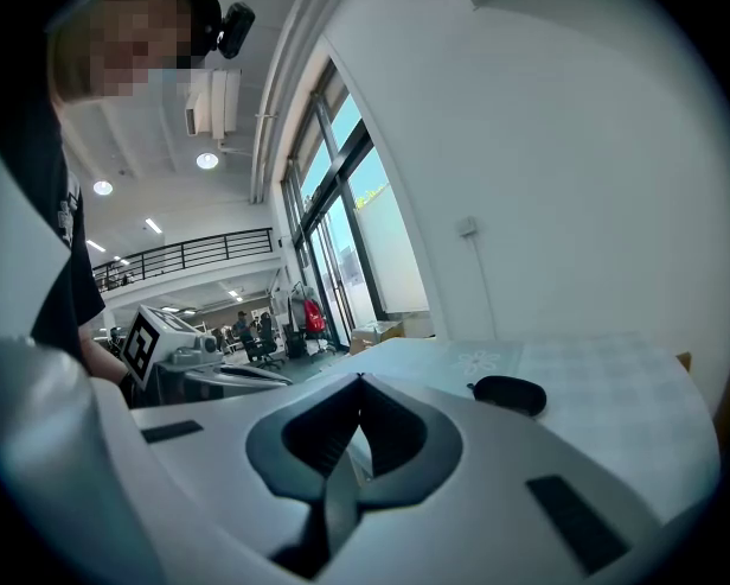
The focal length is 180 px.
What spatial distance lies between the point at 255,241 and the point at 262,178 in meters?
1.77

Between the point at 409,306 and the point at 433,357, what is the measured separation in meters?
1.08

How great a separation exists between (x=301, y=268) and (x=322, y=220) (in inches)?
68.02

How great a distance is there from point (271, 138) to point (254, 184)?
162.0 centimetres

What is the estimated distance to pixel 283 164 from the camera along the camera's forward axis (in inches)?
140.49

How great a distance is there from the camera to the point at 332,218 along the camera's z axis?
2489mm

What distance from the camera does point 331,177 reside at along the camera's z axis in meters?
2.06

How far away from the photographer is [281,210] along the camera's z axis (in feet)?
13.43

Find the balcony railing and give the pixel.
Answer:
(183, 250)

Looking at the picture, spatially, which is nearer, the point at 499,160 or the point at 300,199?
the point at 499,160

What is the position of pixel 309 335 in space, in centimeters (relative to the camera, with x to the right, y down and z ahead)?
(-96.9, 75.4, 303.6)

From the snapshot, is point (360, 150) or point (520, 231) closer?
point (520, 231)

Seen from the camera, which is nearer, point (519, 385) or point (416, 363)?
point (519, 385)

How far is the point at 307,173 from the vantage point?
123.41 inches

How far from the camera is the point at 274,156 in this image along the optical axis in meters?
3.22

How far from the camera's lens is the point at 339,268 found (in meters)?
2.62

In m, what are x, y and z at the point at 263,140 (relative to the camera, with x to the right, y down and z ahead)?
(-2.166, -3.230, 2.799)

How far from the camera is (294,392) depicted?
0.08 metres
